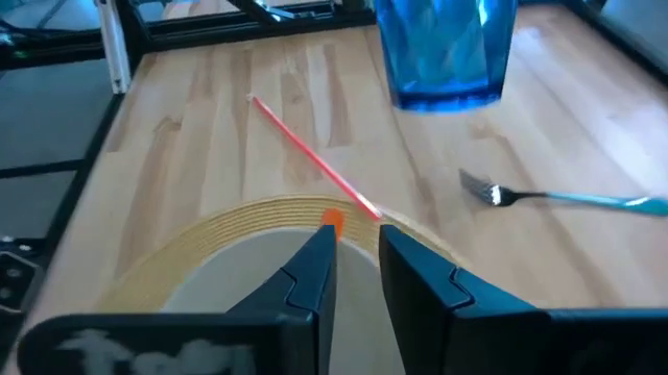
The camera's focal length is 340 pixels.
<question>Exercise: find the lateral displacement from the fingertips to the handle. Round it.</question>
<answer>right 11 inches</answer>
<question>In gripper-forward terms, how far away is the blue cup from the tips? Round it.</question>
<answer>4 inches</answer>
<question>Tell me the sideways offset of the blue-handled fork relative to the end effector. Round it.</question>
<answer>right 6 inches</answer>
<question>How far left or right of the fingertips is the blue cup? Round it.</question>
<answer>right 2 inches</answer>
